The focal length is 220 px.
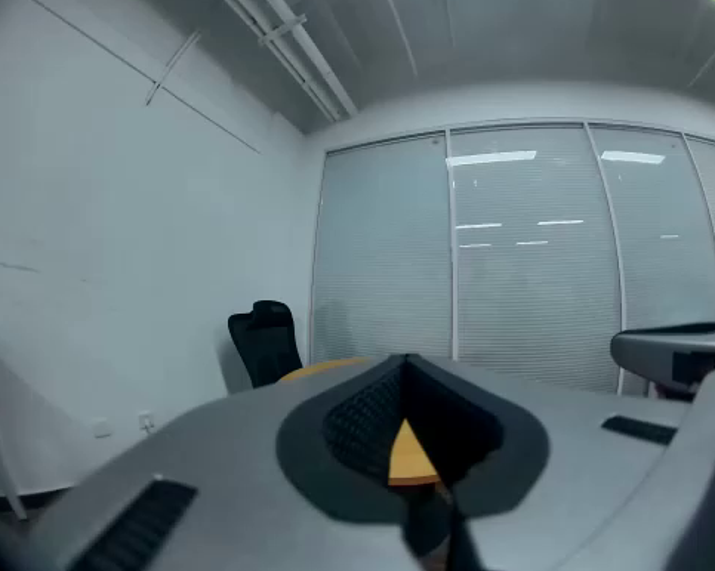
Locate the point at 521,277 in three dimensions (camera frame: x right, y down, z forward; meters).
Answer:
(0.949, -0.021, 1.086)

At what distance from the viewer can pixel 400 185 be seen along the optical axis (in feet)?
4.870

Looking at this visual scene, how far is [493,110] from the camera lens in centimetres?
113.9

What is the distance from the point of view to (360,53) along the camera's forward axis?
1.636 meters

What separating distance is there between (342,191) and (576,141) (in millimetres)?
1835

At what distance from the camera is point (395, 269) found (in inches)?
57.74

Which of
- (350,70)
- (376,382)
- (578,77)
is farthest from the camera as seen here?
(350,70)

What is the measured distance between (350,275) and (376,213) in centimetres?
49.2

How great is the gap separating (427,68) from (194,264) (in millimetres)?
2421

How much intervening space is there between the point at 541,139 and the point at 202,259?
234.9 cm

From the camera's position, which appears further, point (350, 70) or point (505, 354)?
point (350, 70)

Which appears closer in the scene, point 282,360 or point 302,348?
point 282,360

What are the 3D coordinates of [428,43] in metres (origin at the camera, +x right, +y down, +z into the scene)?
(0.550, -2.226, 1.269)

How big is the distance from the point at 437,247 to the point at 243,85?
190.9 cm

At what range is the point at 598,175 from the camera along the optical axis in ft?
2.671

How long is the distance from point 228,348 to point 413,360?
1.607 meters

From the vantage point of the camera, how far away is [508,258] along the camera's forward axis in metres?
1.126

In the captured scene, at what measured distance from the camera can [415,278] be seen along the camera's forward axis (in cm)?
140.3

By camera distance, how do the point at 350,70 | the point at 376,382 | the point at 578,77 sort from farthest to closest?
the point at 350,70, the point at 578,77, the point at 376,382

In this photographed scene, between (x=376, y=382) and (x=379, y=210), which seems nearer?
(x=376, y=382)

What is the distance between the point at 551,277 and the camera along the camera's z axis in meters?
1.000

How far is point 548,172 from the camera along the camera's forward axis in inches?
39.04

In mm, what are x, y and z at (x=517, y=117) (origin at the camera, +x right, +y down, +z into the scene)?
(1119, -1201, 1059)
